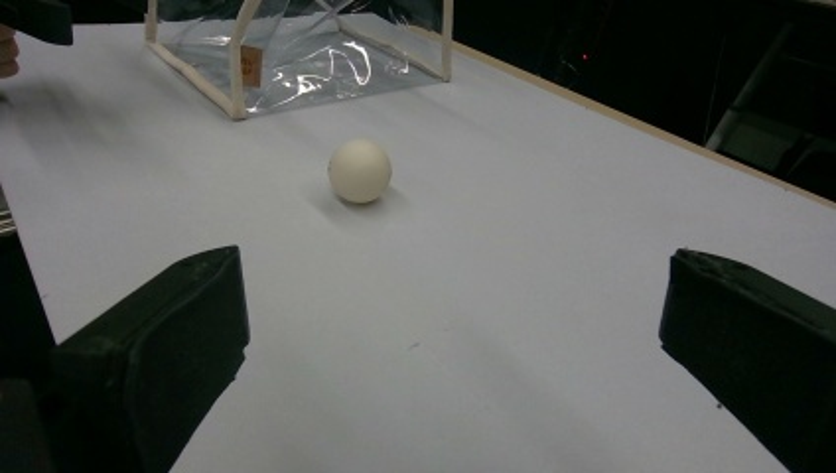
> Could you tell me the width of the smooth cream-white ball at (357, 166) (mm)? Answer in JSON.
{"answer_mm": 39}
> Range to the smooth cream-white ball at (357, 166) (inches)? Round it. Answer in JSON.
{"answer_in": 10}
